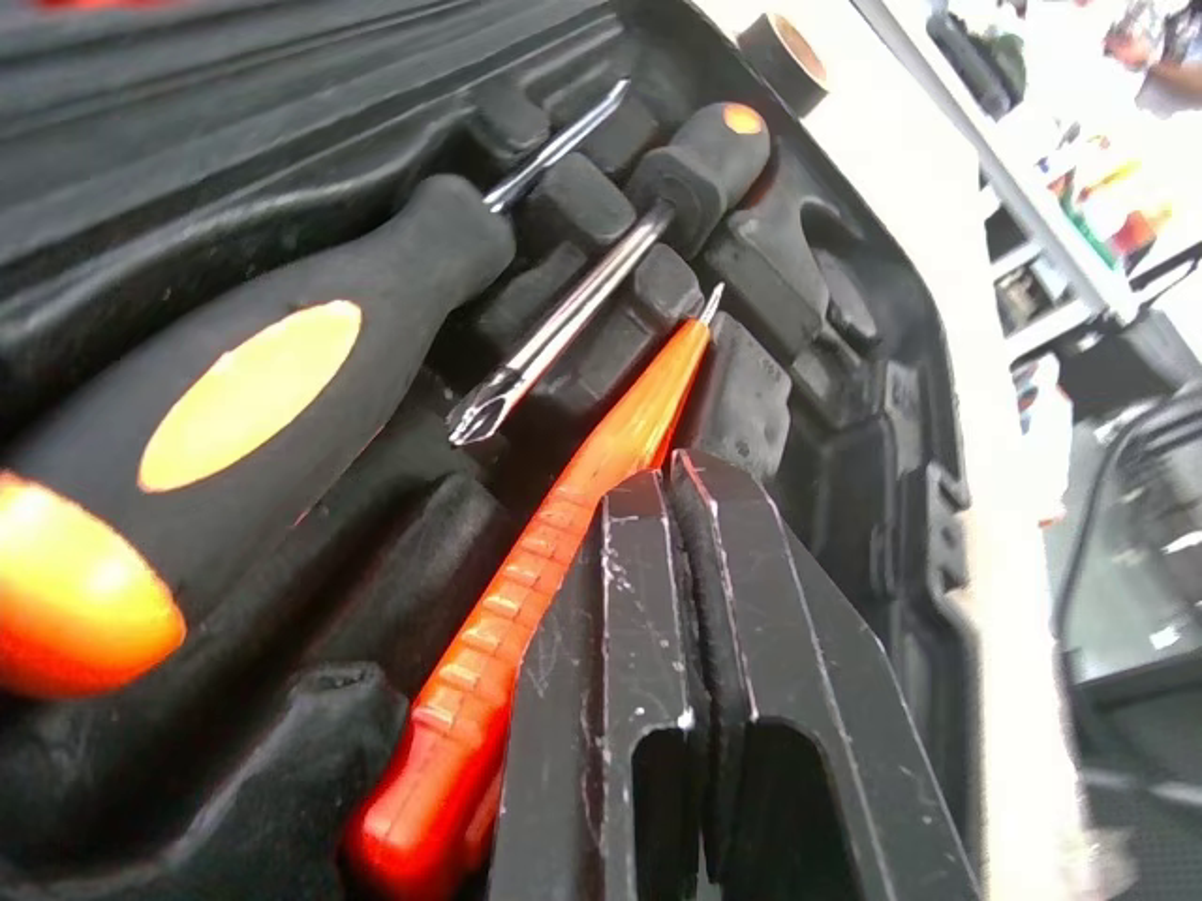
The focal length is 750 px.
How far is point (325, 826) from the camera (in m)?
0.067
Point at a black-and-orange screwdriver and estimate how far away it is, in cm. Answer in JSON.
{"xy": [181, 464], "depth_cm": 6.2}
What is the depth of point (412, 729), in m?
0.074
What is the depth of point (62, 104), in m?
0.071
